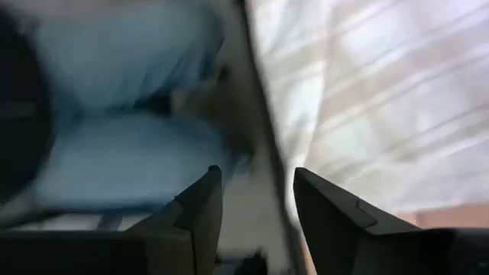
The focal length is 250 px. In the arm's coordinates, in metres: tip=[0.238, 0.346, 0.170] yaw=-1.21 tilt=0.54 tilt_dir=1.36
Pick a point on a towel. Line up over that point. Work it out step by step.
Towel: at (383, 107)
Going straight down, the gripper lands at: (326, 143)
Error right in the picture ≈ 0.051 m
Error up in the picture ≈ 0.036 m
Picture right, in the arm's axes = (cos(yaw), sin(yaw)) = (cos(-1.21), sin(-1.21)) = (0.353, -0.936)
Picture up, in the arm's axes = (-sin(yaw), cos(yaw)) = (0.936, 0.353)
Move = error right × picture right + error up × picture up = 0.051 × (0.353, -0.936) + 0.036 × (0.936, 0.353) = (0.052, -0.035) m
Goal = tip + move = (0.238, 0.346) + (0.052, -0.035) = (0.290, 0.311) m
Distance to move = √(0.052² + (-0.035)²) = 0.063 m
Lined up before moving (within 0.02 m)? 0.063 ≥ 0.02, so no
